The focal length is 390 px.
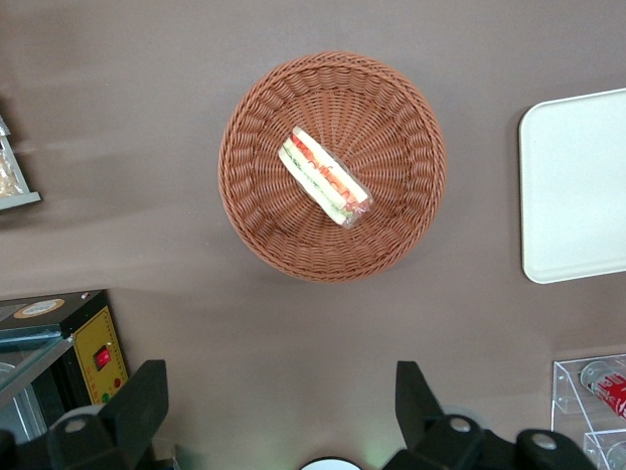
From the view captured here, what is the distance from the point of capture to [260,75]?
1.723 feet

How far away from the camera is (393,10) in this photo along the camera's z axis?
1.660ft

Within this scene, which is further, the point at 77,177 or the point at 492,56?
the point at 77,177

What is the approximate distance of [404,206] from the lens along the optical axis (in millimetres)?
547

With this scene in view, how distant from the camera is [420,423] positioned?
0.11 meters

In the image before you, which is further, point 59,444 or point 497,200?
point 497,200

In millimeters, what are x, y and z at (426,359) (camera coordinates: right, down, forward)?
(185, 204, 631)

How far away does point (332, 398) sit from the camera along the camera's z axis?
25.57 inches

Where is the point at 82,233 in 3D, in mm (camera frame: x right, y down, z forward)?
(-344, -1, 579)

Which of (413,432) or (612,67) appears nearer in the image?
(413,432)

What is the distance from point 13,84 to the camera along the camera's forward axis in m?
0.53

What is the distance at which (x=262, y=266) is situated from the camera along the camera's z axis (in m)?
0.59

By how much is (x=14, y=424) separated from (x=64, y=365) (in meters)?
0.09

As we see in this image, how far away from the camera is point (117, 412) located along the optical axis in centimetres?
11.2

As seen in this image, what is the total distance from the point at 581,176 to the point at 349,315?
39.2 cm

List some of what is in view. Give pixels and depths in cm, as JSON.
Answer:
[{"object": "round reddish-brown wicker basket", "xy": [389, 129], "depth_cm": 52.8}]

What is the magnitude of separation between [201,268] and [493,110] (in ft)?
1.56

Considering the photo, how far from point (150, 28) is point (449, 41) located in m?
0.39
